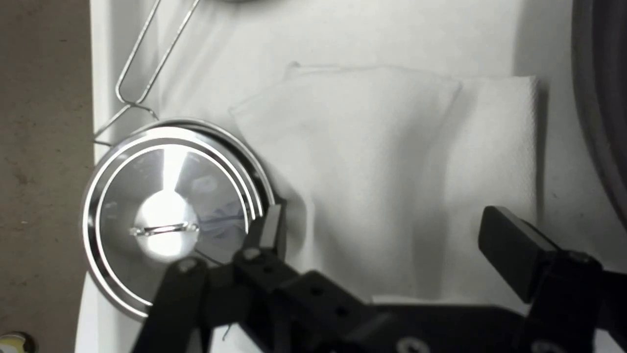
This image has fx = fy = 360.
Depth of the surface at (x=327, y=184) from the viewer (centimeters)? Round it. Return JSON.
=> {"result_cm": 18}
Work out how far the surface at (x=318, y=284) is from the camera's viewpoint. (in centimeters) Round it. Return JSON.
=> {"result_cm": 10}
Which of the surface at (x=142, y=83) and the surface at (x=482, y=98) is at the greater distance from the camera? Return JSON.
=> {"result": "surface at (x=142, y=83)"}
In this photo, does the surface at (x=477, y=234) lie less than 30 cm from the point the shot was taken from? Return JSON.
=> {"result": true}
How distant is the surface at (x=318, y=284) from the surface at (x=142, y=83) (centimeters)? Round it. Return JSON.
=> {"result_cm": 19}
